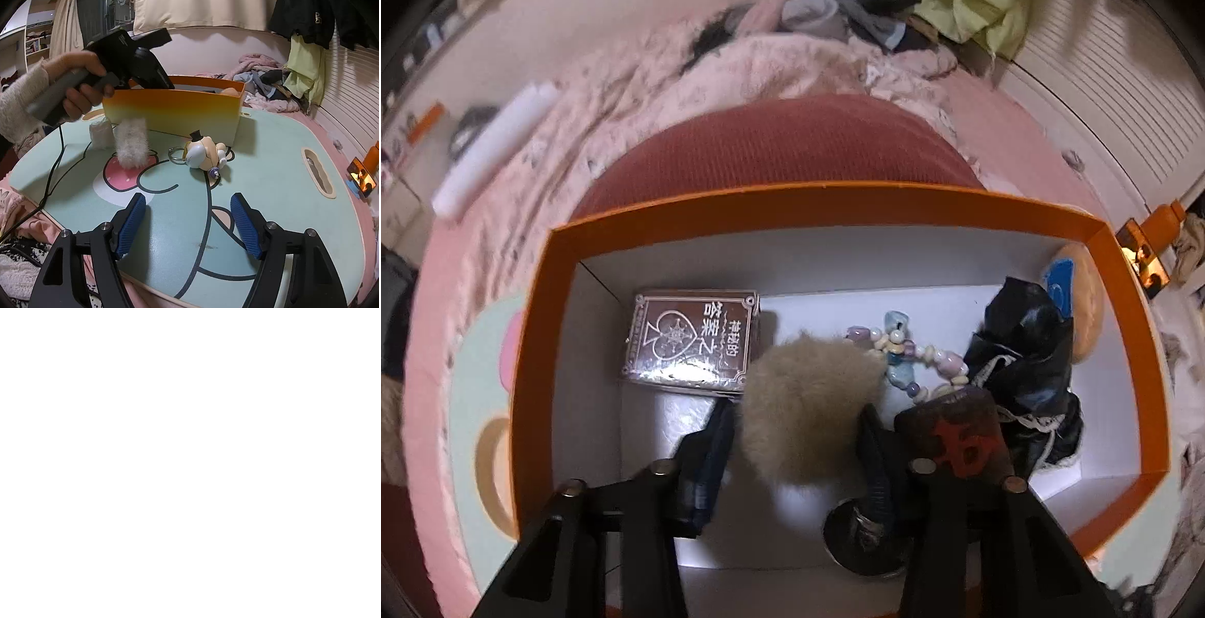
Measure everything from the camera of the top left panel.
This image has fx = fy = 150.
Input: Is the spot at pixel x=99, y=218 or the table at x=273, y=189 the nearer one?
Output: The spot at pixel x=99, y=218 is closest.
Input: Is the spot at pixel x=223, y=130 or the spot at pixel x=255, y=127 the nearer one?
Output: The spot at pixel x=223, y=130 is closest.
Input: Is the spot at pixel x=191, y=229 or the spot at pixel x=183, y=279 the nearer one?
Output: The spot at pixel x=183, y=279 is closest.
Input: Give an estimate of the distance between the table at x=273, y=189 and the spot at pixel x=204, y=223.
Output: Roughly 0.085 metres in a straight line.
